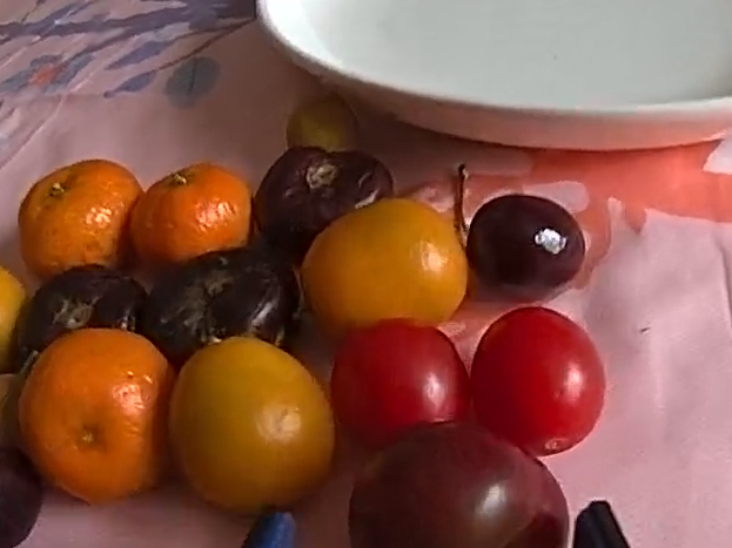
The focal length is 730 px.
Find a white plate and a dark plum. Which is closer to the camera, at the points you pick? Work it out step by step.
White plate: pixel (559, 9), depth ≈ 27.6 cm
Dark plum: pixel (526, 248), depth ≈ 17.3 cm
Compare the depths: 17.3 < 27.6
Closer: dark plum
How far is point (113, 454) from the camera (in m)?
0.14
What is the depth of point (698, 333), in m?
0.17
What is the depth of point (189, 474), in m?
0.14
